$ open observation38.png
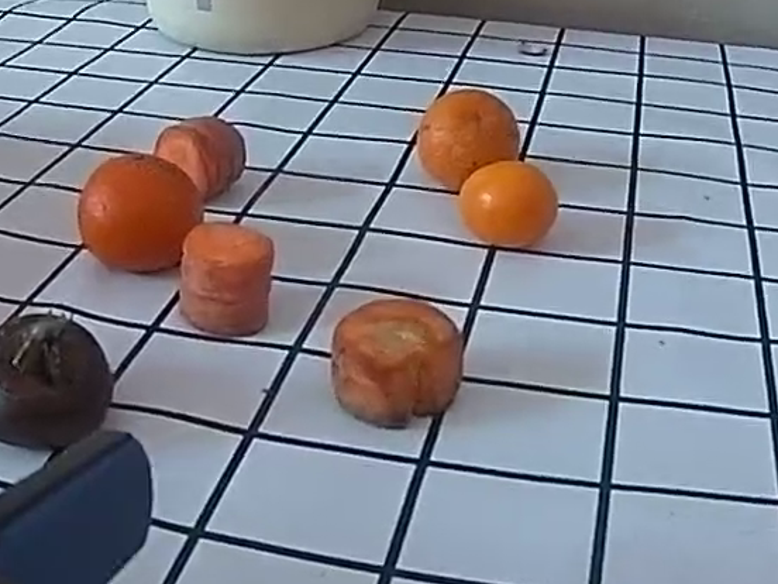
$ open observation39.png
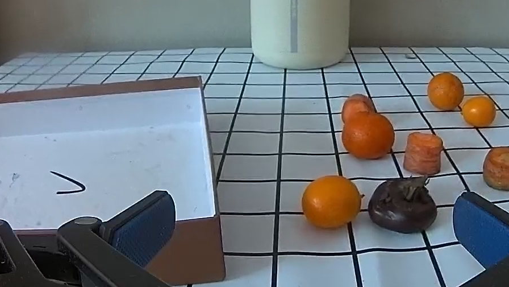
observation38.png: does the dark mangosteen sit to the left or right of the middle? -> Left
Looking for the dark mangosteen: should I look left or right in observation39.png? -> Right
